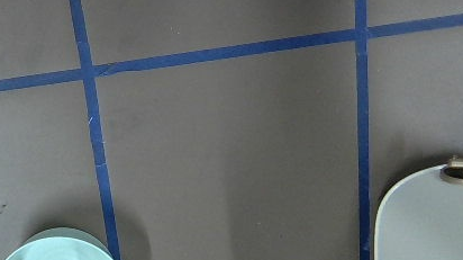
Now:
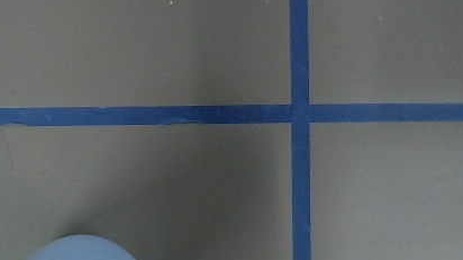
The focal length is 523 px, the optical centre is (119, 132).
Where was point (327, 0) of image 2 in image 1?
out of view
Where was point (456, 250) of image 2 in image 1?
out of view
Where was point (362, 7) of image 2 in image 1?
out of view
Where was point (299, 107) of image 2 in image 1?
out of view
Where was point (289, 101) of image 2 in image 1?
out of view
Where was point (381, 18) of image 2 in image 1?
out of view
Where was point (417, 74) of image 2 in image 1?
out of view
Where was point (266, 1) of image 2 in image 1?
out of view
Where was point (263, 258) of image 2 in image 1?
out of view
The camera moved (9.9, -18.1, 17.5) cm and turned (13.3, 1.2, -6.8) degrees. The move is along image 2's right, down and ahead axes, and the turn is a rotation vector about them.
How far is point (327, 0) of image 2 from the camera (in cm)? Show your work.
In image 1: out of view, so can't triangulate
Depth by eye ~ 27.3 cm
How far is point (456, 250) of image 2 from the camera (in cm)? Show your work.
In image 1: out of view, so can't triangulate
Depth by eye ~ 27.8 cm
